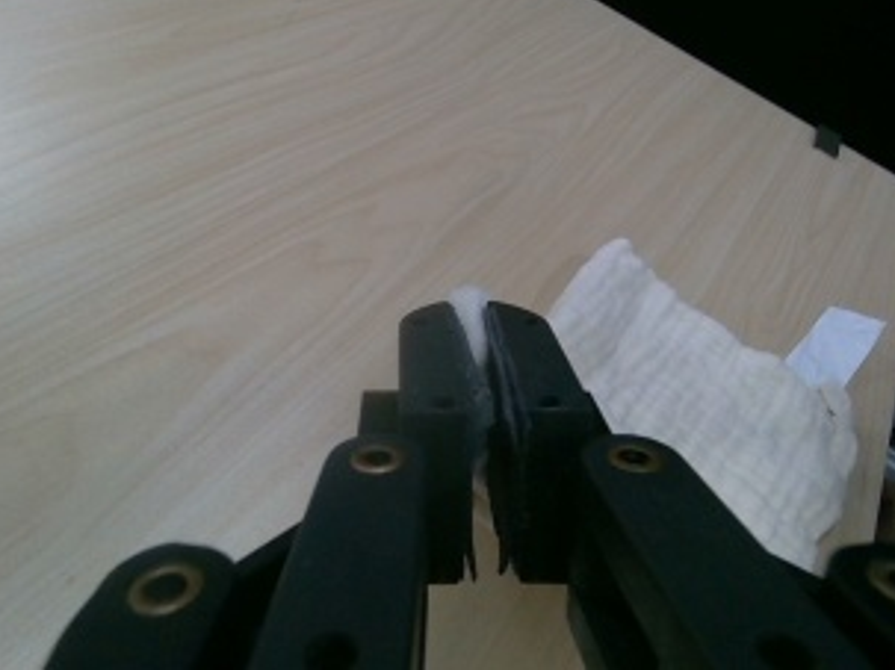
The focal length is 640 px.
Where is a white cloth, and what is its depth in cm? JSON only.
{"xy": [695, 394], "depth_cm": 28.0}
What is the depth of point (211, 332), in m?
0.24
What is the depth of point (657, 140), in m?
0.44
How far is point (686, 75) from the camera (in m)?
0.53
